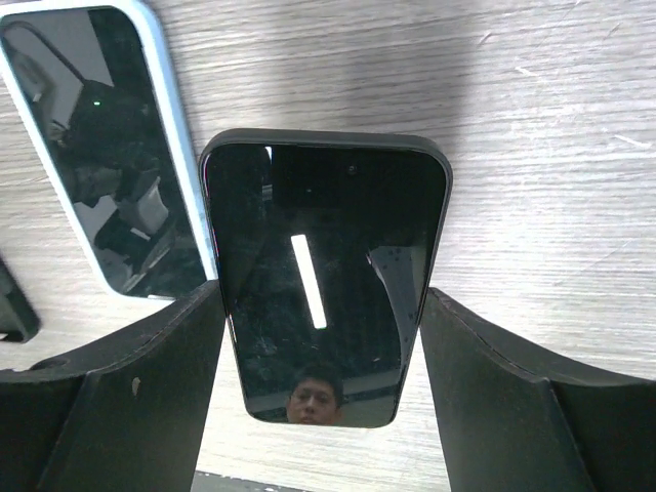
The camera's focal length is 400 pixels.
Operator: How far back from the lens is pixel (10, 301)? Roughly is fine.
Robot: approximately 274 millimetres
Operator: Quick one: pixel (636, 264) nearer the lens than pixel (538, 453)? Write 1 for yes and 0 for no.
Robot: 0
Operator: distance from camera to pixel (253, 267)? Roughly is fine.
Robot: approximately 138 millimetres
Operator: whats closer to the camera pixel (547, 367) or pixel (129, 165)
Robot: pixel (547, 367)
Operator: Report the depth value at pixel (233, 256). Roughly is fine.
Robot: approximately 136 millimetres
